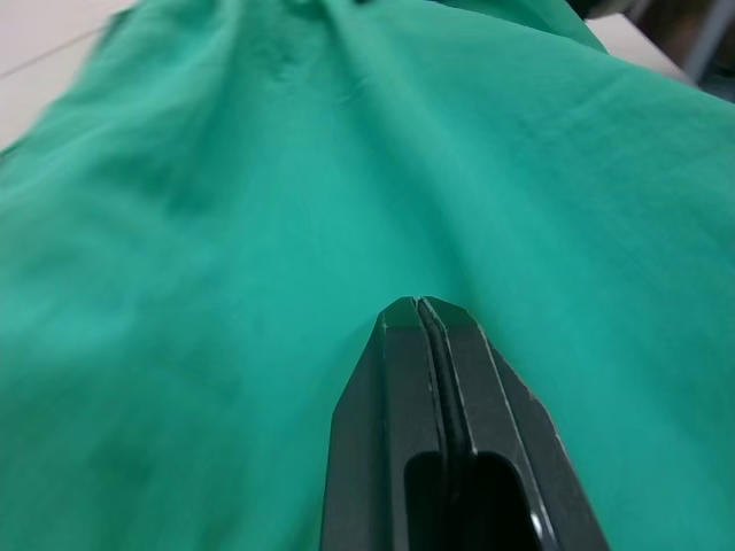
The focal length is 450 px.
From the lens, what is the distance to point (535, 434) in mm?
61

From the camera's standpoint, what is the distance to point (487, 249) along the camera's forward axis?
0.331ft

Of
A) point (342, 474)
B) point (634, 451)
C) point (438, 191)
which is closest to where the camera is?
point (342, 474)

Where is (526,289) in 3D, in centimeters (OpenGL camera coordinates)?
(3.4, -0.3, -9.6)

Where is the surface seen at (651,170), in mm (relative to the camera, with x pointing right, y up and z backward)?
(67, 24, -106)

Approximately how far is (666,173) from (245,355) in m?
0.10

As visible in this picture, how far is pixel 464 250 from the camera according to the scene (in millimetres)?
102

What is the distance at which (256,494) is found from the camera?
0.253 feet

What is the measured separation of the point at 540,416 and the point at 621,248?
0.06m

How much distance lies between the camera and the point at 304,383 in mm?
89

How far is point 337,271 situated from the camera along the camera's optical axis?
10.6cm

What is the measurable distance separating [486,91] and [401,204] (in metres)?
0.04

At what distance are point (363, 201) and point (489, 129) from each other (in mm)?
39

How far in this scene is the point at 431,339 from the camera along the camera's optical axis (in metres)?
0.07

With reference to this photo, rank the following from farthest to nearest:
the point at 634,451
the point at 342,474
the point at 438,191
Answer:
1. the point at 438,191
2. the point at 634,451
3. the point at 342,474

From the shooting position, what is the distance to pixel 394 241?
4.29 inches

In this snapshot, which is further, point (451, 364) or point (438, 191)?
point (438, 191)

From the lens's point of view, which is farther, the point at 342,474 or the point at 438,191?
the point at 438,191

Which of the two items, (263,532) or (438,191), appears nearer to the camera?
(263,532)

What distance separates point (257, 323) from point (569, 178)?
0.08 metres

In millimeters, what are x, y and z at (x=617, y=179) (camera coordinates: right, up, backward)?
(60, 22, -107)

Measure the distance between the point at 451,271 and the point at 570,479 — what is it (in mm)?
52

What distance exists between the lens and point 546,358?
8.8 cm
